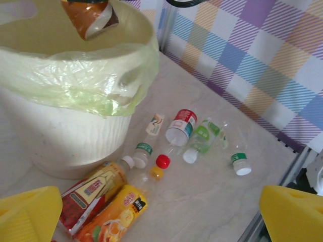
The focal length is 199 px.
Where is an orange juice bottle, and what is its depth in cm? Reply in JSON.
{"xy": [113, 214], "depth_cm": 33.7}
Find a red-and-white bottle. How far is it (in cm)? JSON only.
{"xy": [181, 126], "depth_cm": 51.7}
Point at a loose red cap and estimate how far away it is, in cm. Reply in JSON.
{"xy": [162, 162], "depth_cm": 45.5}
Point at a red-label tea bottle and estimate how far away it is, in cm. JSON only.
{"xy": [88, 195], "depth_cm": 34.4}
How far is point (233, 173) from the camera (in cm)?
52.9
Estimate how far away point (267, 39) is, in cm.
65.4
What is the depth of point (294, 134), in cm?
70.1
